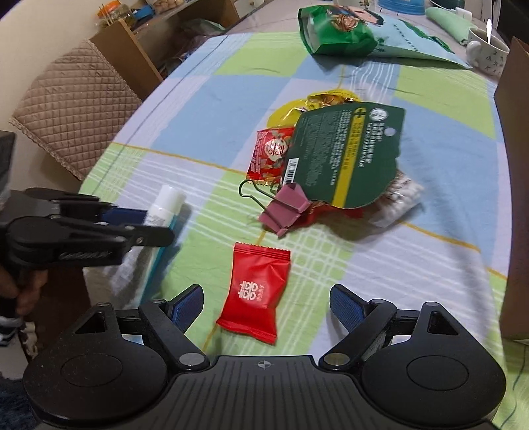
- Would pushing the dark green card packet at column 344, row 155 away from the quilted chair at column 72, row 106 send it rightward in this image?
- Yes
- Going straight to the quilted chair at column 72, row 106 from the red candy packet at column 256, row 291, does the wrist move toward the image's right or left side?
- Left
- If you pull the dark green card packet at column 344, row 155 toward the centre of the photo, on which side of it are you, left or right?
- Left
